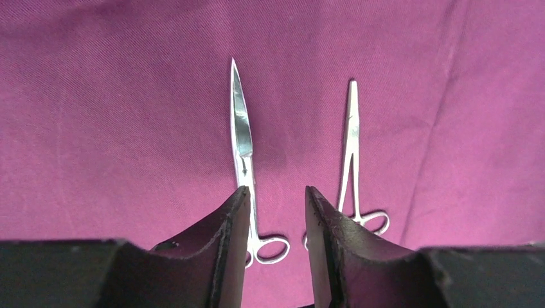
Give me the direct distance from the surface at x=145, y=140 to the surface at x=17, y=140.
approx 5.3 centimetres
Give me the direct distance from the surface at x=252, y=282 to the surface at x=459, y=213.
approx 18.8 centimetres
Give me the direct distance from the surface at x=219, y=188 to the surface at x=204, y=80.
approx 6.7 centimetres
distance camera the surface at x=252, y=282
Somewhere near 23.4 centimetres.
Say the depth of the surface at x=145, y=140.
Looks like 13.5 centimetres.
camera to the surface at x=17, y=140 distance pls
The camera is 12.2 centimetres from the surface at x=17, y=140.
